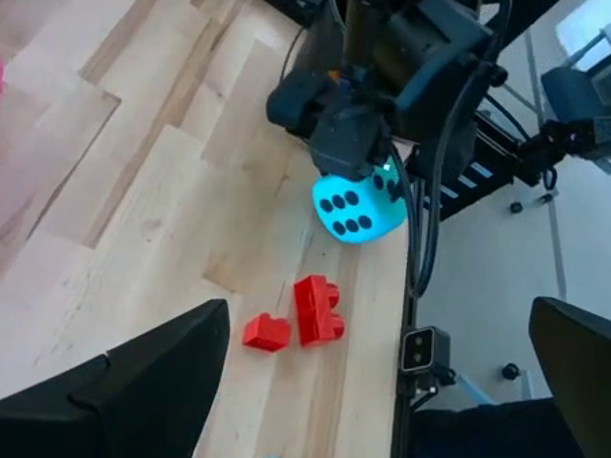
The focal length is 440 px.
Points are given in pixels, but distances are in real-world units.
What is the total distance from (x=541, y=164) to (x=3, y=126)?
0.781 metres

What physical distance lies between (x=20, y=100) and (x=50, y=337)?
0.680ft

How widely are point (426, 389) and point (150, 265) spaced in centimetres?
29.4

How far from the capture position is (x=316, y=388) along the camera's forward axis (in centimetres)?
41.2

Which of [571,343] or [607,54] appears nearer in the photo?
[571,343]

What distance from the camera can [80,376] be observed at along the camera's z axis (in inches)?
2.74

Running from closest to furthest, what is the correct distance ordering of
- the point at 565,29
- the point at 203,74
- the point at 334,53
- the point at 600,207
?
the point at 334,53, the point at 203,74, the point at 600,207, the point at 565,29

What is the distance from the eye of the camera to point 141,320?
0.364m

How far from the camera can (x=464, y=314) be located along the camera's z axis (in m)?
1.816

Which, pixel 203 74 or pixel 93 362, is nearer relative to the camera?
pixel 93 362

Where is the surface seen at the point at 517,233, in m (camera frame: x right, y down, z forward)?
(1.153, 0.022, 2.291)

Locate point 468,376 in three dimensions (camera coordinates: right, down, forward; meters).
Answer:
(0.647, 0.585, 1.671)

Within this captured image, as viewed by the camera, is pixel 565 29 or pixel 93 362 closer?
pixel 93 362

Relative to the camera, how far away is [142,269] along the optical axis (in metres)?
0.383

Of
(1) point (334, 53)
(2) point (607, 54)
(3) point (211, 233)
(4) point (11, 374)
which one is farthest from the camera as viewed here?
(2) point (607, 54)

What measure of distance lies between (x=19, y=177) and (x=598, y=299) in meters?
2.895

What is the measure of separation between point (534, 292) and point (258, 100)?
2.082 m

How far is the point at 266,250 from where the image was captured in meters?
0.452

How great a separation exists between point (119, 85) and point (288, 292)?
264 millimetres

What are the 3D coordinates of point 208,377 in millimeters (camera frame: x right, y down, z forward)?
(-21, 32, 96)

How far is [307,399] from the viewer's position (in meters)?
0.403

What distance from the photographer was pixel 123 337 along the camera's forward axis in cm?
35.3

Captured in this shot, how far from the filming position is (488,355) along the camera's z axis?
5.831ft
